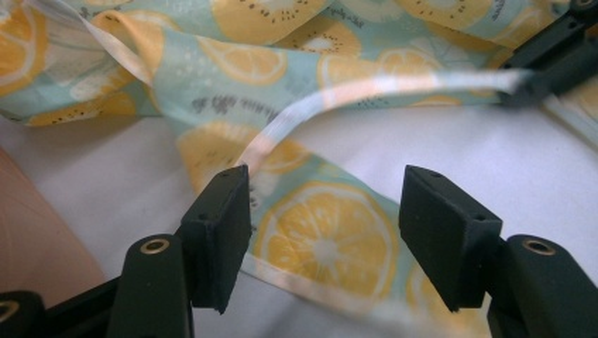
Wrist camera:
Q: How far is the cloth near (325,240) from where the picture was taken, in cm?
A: 10.0
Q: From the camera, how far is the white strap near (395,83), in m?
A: 0.127
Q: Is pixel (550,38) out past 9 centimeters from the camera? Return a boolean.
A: True
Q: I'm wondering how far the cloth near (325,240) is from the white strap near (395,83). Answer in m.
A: 0.072
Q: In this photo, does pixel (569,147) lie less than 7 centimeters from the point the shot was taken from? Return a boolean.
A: False
